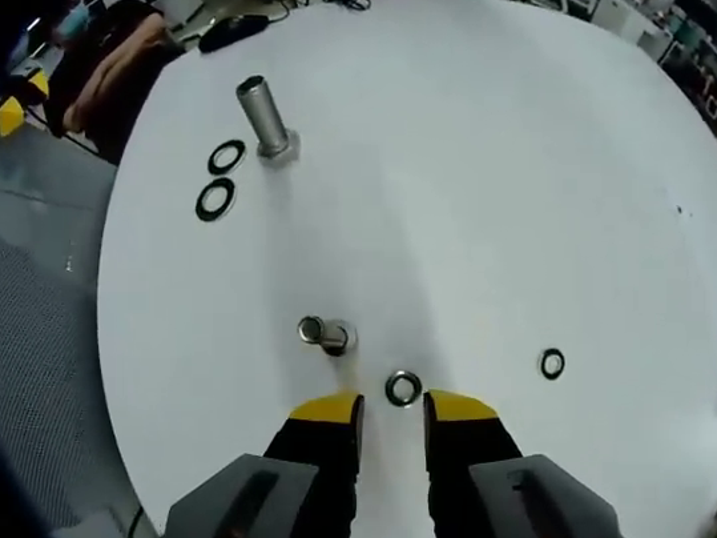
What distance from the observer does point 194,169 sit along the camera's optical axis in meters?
0.199

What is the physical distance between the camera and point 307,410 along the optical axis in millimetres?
90

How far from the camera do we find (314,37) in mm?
252

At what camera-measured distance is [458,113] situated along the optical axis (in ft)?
0.626

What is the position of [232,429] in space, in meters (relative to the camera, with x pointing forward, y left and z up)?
(0.137, 0.078, -0.095)

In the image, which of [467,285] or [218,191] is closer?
[467,285]

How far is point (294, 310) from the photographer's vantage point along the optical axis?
0.155 m

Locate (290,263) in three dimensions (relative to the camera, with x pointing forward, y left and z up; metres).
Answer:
(0.164, 0.040, 0.004)

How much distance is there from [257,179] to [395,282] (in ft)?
0.400

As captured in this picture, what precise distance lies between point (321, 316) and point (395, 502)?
117 mm

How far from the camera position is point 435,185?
0.171 metres

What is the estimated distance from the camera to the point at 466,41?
0.231 metres

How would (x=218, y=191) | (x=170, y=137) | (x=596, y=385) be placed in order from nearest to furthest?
(x=596, y=385) → (x=218, y=191) → (x=170, y=137)

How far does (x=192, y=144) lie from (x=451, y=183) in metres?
0.228

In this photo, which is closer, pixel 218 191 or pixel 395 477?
pixel 395 477

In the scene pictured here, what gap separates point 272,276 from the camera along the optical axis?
163 mm

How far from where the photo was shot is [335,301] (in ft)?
0.507

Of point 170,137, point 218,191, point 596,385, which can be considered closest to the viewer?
point 596,385

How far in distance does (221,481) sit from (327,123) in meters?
0.221

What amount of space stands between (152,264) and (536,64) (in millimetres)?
438

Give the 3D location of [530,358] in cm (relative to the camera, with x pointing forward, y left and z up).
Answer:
(13.4, -9.7, -5.2)

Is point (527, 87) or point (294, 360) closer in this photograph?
point (294, 360)

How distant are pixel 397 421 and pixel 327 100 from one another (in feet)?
0.780
